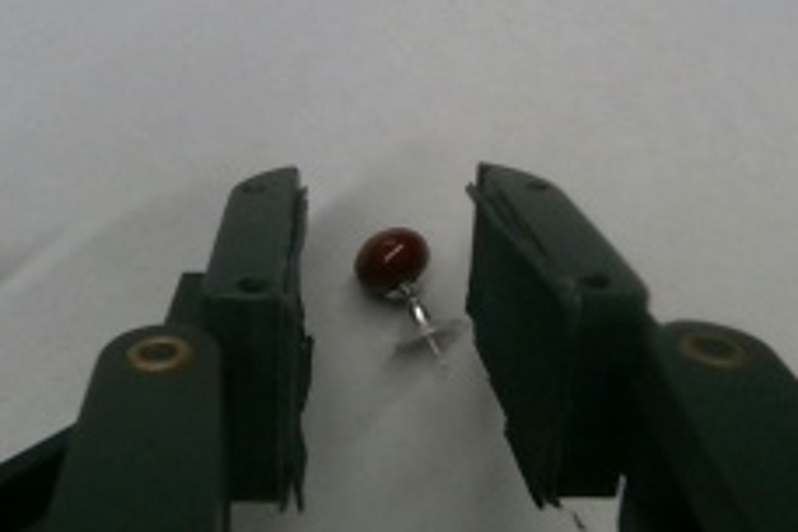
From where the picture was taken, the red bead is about 10.8 cm away.
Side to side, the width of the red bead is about 1.0 cm.
